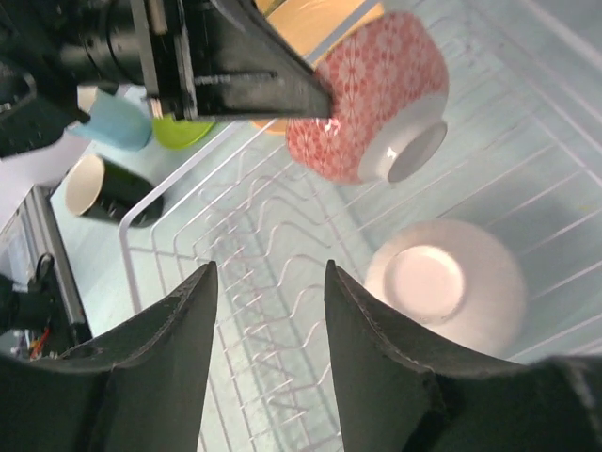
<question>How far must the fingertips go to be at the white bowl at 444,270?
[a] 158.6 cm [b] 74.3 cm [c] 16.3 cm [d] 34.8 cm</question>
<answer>[c] 16.3 cm</answer>
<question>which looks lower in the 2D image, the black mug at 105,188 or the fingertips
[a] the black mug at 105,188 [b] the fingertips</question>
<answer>[b] the fingertips</answer>
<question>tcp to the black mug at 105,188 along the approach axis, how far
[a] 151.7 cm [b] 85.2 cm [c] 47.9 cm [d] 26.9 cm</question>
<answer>[d] 26.9 cm</answer>
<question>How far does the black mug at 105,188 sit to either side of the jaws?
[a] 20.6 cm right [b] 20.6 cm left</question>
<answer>[b] 20.6 cm left</answer>
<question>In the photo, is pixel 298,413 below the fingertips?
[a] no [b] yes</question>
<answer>[b] yes</answer>
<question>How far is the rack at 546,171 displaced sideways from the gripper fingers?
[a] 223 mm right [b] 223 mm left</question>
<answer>[a] 223 mm right</answer>
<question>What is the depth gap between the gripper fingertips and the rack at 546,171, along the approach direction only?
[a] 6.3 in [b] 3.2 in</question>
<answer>[a] 6.3 in</answer>
